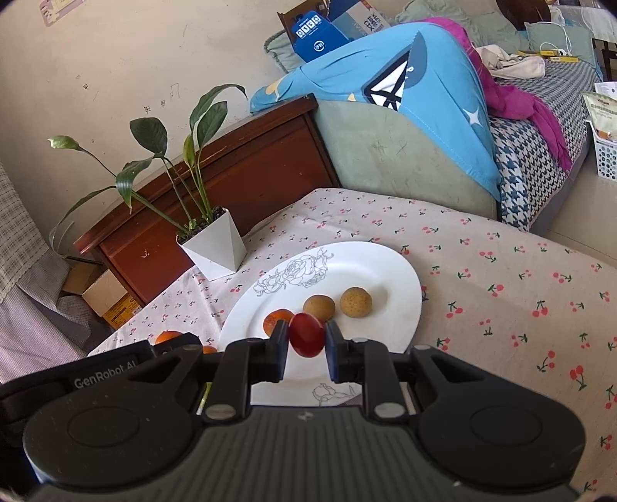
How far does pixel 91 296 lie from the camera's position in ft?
1.655

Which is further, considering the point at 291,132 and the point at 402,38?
the point at 291,132

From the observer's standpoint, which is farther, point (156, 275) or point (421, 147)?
point (156, 275)

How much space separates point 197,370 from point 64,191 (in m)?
0.899

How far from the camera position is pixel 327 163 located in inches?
21.22

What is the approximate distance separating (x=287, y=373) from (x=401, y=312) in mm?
106

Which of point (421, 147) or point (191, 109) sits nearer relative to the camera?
point (421, 147)

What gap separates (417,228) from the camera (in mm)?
305

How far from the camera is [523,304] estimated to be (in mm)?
175

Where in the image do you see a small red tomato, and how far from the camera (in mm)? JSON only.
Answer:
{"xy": [307, 335], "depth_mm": 130}

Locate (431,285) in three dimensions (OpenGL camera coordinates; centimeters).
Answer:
(11.3, -2.2, -23.7)

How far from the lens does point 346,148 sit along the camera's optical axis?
1.577 feet

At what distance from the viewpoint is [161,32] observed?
1.884ft

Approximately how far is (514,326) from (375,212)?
9.58 inches

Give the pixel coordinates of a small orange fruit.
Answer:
(277, 319)

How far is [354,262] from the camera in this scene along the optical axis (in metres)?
0.298

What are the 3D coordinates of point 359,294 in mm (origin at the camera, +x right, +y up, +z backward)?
(44, -28, -230)

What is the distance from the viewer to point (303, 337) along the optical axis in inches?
5.10

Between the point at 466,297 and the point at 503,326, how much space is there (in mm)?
43
